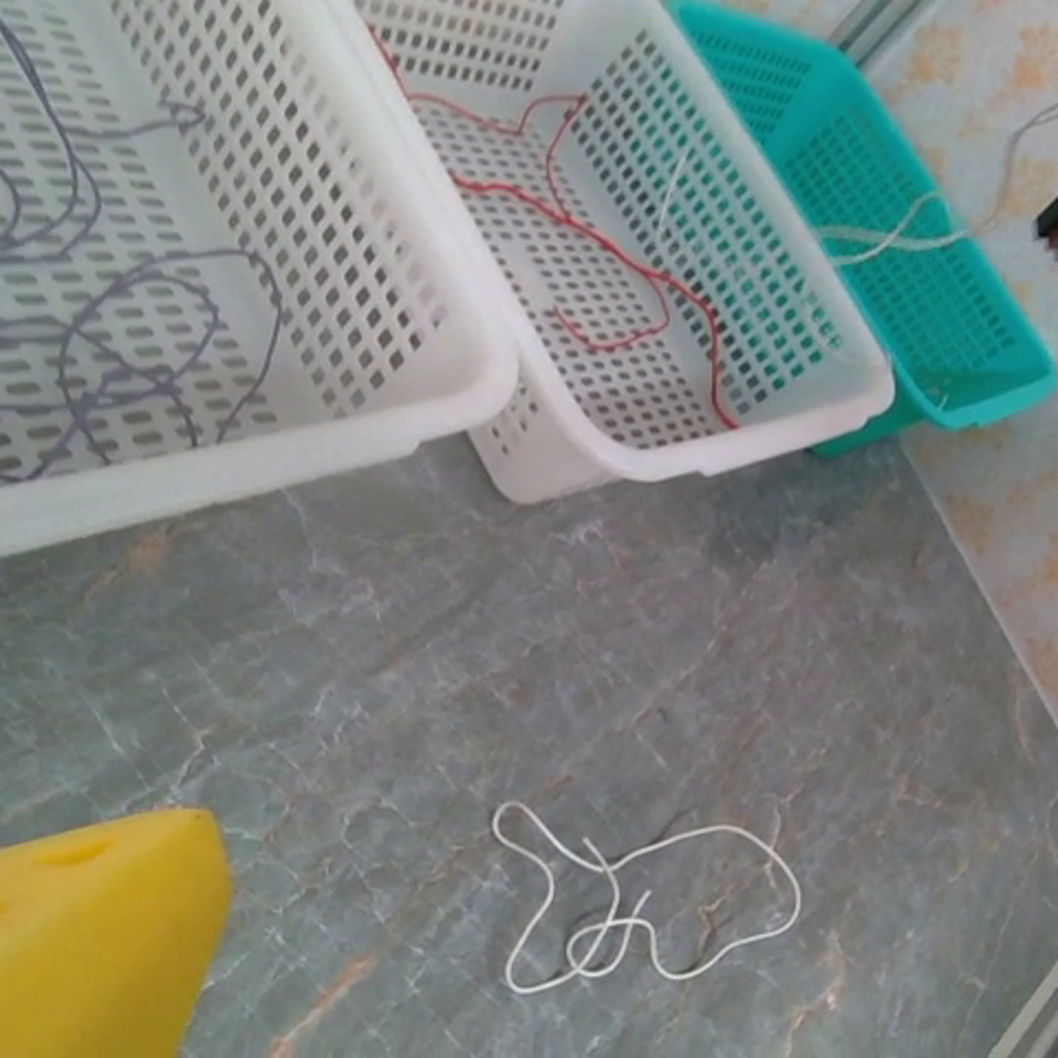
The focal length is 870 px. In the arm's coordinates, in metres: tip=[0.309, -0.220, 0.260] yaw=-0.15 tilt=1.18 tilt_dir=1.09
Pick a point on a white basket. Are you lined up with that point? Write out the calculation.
White basket: pixel (305, 170)
Where the gripper would land if it went straight down: (153, 1033)
Gap right in the image ~ -0.048 m (measured parallel to the ground, though from here the point appears right of the landing spot)
Gap up in the image ~ 0.303 m
Image right, in the arm's axes = (cos(yaw), sin(yaw)) = (cos(-0.15), sin(-0.15)) = (0.989, -0.149)
Image up, in the arm's axes = (-sin(yaw), cos(yaw)) = (0.149, 0.989)
Move = gap right * image right + gap up * image up = -0.048 * (0.989, -0.149) + 0.303 * (0.149, 0.989) = (-0.002, 0.307) m
New position = tip + move = (0.309, -0.220) + (-0.002, 0.307) = (0.307, 0.087) m
Distance to move = sqrt((-0.002)**2 + 0.307**2) = 0.307 m
Lined up (within 0.02 m)? 0.307 >= 0.02, so no
